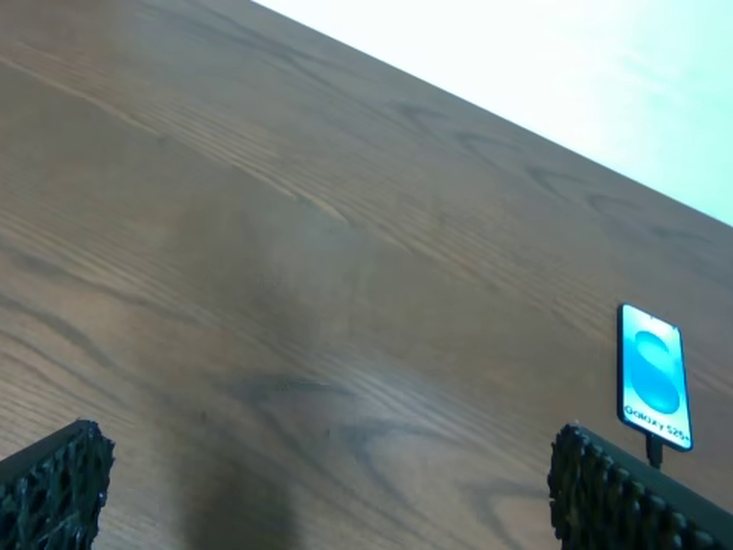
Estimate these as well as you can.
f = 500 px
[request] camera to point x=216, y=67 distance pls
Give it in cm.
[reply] 60.3 cm.
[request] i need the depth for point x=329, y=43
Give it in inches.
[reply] 28.3 in.
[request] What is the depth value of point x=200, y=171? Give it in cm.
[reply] 49.8 cm.
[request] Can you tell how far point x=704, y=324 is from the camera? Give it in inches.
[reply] 24.6 in.
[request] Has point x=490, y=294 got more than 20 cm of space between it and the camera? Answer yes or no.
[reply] Yes.
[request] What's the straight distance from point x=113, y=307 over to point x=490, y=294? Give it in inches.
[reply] 14.4 in.
